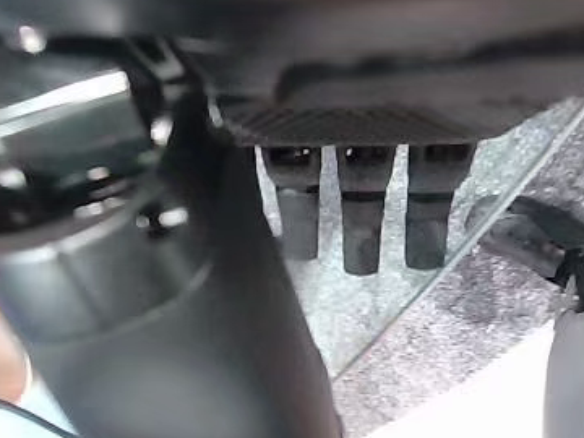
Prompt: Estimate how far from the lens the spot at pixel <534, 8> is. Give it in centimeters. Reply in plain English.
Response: The camera is separated from the spot at pixel <534, 8> by 4.5 cm.

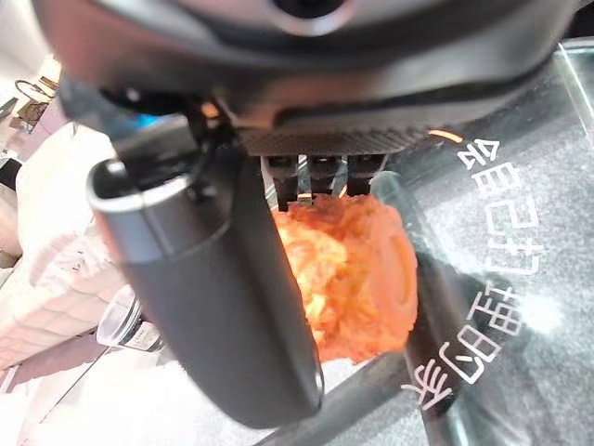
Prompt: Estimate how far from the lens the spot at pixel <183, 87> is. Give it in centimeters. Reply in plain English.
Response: The camera is separated from the spot at pixel <183, 87> by 4.5 cm.

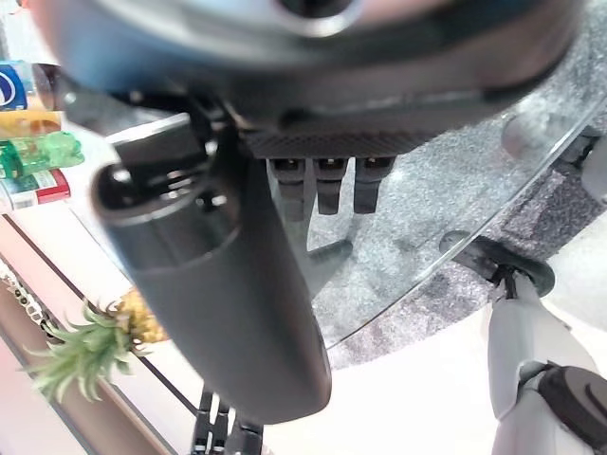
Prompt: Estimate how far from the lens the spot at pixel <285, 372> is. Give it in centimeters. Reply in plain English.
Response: The camera is separated from the spot at pixel <285, 372> by 7.5 cm.

